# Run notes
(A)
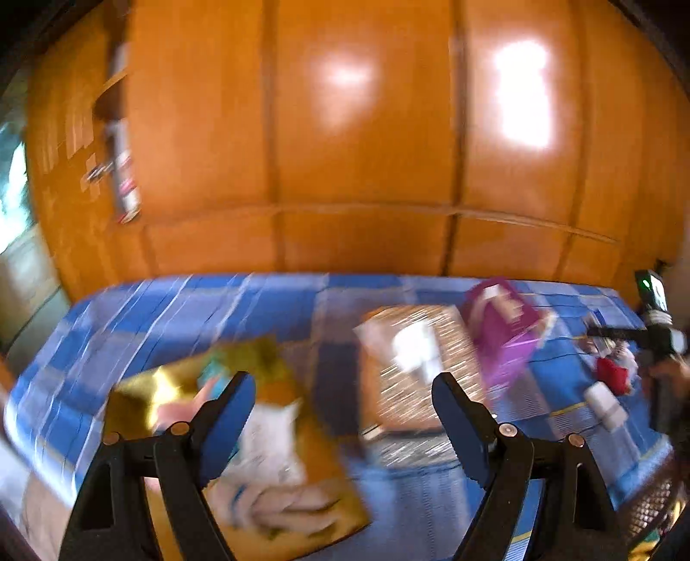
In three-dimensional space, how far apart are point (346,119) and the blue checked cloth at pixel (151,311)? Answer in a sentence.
A string stretched from point (346,119) to the blue checked cloth at pixel (151,311) would measure 57.3 cm.
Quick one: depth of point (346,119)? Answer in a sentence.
In camera coordinates, point (346,119) has a depth of 41.7 cm.
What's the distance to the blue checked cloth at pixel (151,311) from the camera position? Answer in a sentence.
From the lens, the blue checked cloth at pixel (151,311) is about 48.2 cm away.
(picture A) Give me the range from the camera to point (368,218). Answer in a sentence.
Looking through the camera, point (368,218) is about 53.4 cm away.
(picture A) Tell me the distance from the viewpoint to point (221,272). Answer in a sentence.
The camera depth at point (221,272) is 60.8 cm.
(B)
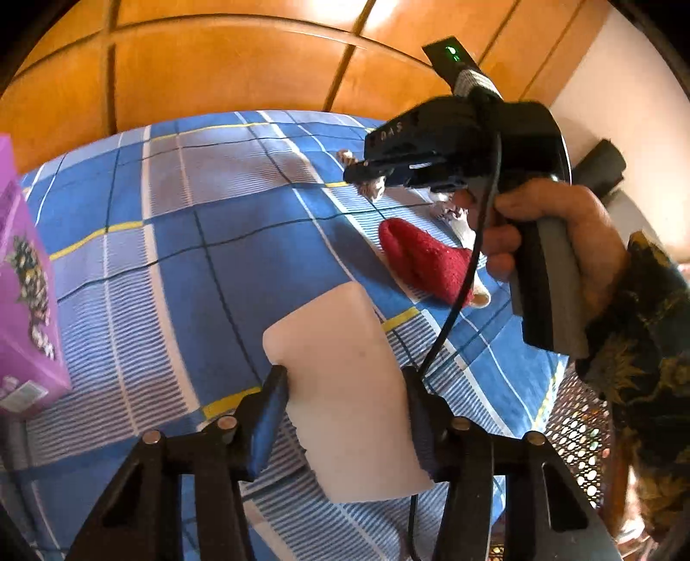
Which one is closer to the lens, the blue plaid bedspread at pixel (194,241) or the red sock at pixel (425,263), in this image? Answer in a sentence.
Comparing how far the blue plaid bedspread at pixel (194,241) and the red sock at pixel (425,263) are from the camera, the nearer is the blue plaid bedspread.
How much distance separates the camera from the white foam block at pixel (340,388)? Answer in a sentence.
From where the picture was taken, the white foam block at pixel (340,388) is about 10.4 cm away.
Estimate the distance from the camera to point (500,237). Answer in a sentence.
The camera sees point (500,237) at a depth of 12.1 cm.
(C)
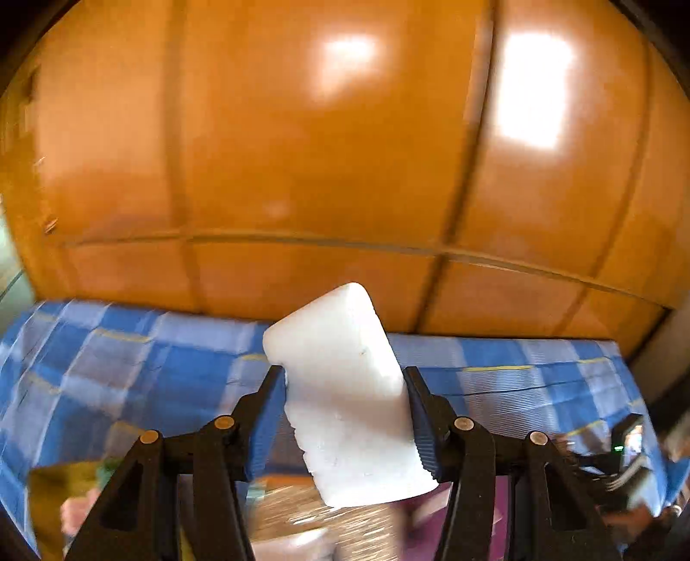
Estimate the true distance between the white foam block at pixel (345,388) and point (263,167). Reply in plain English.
Straight-line distance, the white foam block at pixel (345,388) to point (263,167): 28.0 cm.
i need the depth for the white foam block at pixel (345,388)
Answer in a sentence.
The distance between the camera and the white foam block at pixel (345,388) comes out to 10.4 cm.
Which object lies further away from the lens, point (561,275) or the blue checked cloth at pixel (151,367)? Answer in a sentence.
Of point (561,275) and the blue checked cloth at pixel (151,367), the more remote from the camera is point (561,275).
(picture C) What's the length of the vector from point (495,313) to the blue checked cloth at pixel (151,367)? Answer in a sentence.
The direct distance between point (495,313) and the blue checked cloth at pixel (151,367) works out to 59.7 cm.
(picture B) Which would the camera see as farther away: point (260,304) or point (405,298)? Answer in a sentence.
Depth comparison of point (260,304) and point (405,298): the farther is point (405,298).
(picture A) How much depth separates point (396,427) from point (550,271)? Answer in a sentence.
The offset in depth of point (550,271) relative to point (396,427) is 39.3 cm.
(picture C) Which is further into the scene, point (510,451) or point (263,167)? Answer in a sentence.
From the camera's viewpoint, the farther of point (510,451) and point (263,167) is point (263,167).
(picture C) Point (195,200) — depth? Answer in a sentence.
As far as I can tell, point (195,200) is 30.1 cm from the camera.
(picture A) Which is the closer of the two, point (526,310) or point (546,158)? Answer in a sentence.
Comparing point (526,310) with point (546,158), the nearer to the camera is point (526,310).
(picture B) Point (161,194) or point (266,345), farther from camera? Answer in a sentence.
Measured from the camera, the farther of point (161,194) and point (266,345) is point (161,194).
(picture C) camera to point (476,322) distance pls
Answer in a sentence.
Relative to the camera, point (476,322) sits at a depth of 45.3 cm.
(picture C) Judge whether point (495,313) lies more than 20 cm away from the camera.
yes
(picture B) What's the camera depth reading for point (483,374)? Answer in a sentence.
Point (483,374) sits 19.2 cm from the camera.
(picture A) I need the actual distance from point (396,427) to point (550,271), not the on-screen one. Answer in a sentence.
The distance from point (396,427) to point (550,271) is 70.3 cm.
